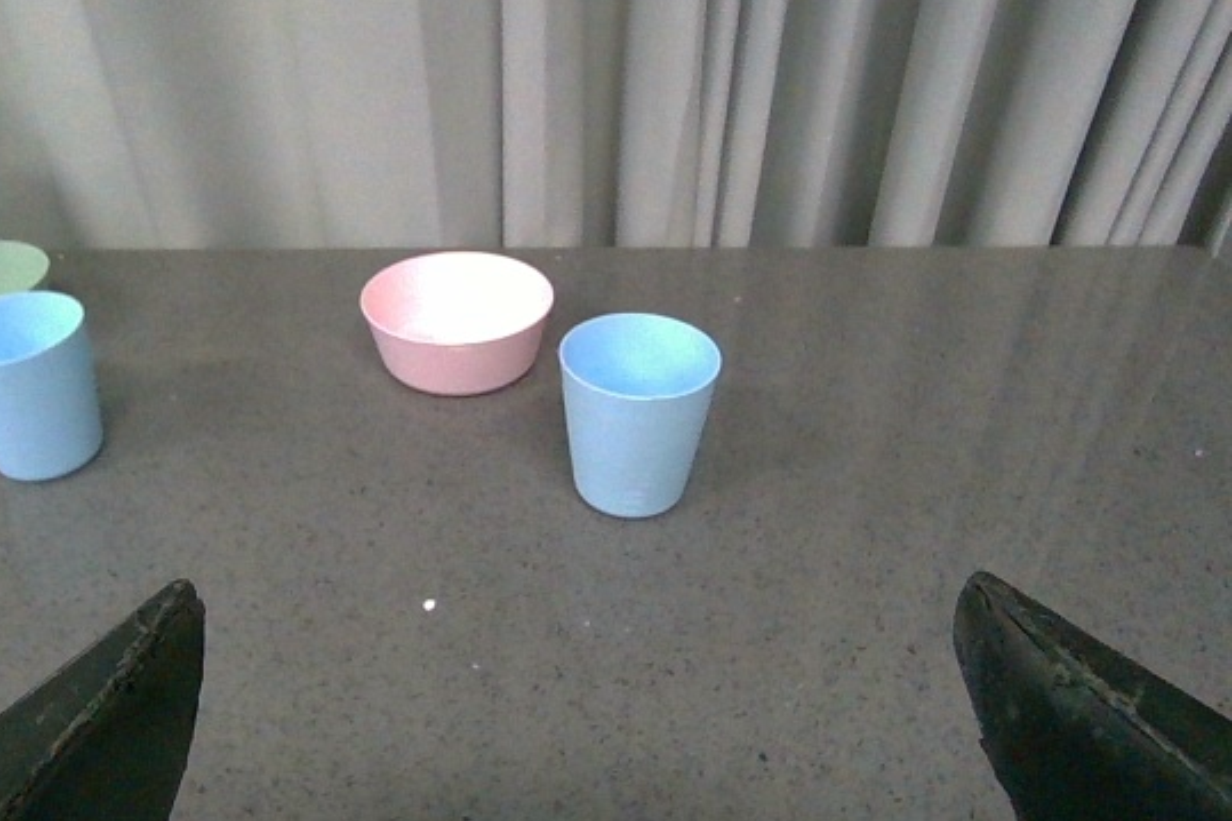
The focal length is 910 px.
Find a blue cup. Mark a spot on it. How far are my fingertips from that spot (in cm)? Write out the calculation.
Where the fingertips would meet: at (572, 602), depth ≈ 10.0 cm
Blue cup: at (641, 373), depth ≈ 48.0 cm
Ahead = object depth − fingertip depth = 48.0 − 10.0 = 38.0 cm
Right of the fingertips ≈ 6.6 cm
Down from the fingertips ≈ -3.5 cm
Total distance = √(ahead² + right² + down²) = √(38.0² + 6.6² + (-3.5)²) = 38.7 cm
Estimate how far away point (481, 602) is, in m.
0.418
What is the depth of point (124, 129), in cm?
69.1
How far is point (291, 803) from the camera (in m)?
0.334
